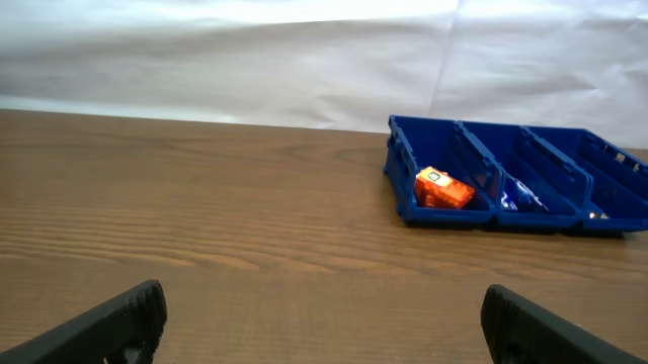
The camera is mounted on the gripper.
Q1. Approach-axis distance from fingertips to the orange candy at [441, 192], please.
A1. about 27.5 cm

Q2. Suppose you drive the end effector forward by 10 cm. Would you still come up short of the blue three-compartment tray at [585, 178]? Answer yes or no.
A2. yes

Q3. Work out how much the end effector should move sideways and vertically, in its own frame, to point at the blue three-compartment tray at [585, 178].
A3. right: 27.8 cm; down: 8.1 cm

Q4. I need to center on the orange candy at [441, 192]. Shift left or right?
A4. right

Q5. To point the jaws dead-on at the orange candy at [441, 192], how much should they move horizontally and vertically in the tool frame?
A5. right: 12.8 cm; down: 10.7 cm

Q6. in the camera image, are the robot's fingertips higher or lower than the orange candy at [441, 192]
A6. lower

